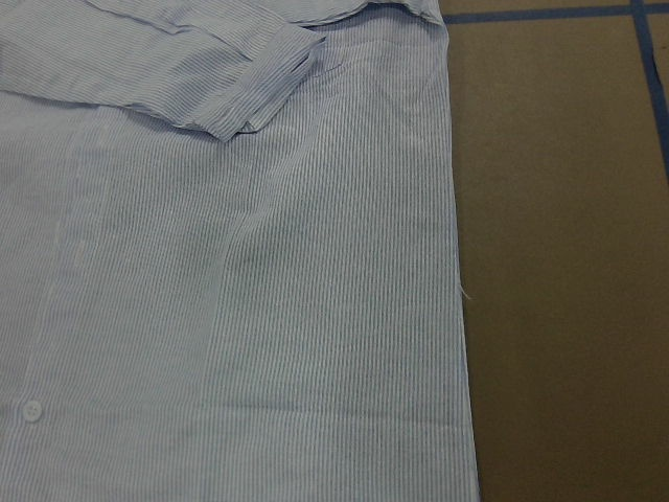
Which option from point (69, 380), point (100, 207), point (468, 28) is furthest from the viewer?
point (468, 28)

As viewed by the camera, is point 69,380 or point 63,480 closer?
point 63,480

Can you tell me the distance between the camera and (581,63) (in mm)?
353

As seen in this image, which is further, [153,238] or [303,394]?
[153,238]

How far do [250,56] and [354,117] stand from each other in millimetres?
102

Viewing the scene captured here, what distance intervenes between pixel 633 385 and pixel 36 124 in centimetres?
46.0

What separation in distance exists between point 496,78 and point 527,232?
12.3 cm

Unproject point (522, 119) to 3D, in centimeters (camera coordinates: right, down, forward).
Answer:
(13.2, -9.2, 34.2)

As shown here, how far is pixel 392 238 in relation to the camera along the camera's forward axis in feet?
1.051

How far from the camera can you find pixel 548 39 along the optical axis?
1.193ft

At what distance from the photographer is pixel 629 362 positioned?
0.912ft

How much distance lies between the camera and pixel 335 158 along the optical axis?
340mm

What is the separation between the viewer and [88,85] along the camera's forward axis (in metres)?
0.392

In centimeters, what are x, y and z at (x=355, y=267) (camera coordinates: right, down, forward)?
(1.3, 1.2, 31.6)

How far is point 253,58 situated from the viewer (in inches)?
14.94

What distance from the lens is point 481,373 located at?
0.285 meters

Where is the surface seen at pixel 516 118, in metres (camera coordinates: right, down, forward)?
(0.128, -0.093, 0.343)

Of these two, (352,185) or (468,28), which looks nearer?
(352,185)

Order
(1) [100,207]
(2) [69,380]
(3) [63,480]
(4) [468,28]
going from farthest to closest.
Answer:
(4) [468,28], (1) [100,207], (2) [69,380], (3) [63,480]

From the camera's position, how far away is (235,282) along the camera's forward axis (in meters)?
0.319

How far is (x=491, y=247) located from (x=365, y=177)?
97mm

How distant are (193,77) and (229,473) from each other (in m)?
0.284

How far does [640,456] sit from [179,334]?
0.277 metres
